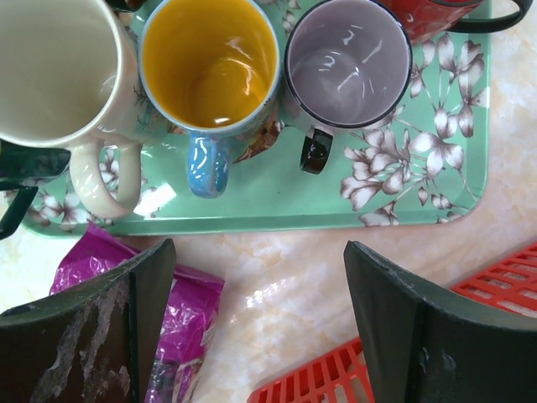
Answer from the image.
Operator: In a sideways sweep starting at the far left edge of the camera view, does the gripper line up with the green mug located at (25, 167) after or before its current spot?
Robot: before
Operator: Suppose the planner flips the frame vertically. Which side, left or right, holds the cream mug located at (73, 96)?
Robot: left
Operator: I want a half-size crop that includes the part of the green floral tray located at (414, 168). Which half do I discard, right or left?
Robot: left
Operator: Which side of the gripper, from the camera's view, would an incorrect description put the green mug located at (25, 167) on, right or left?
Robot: right
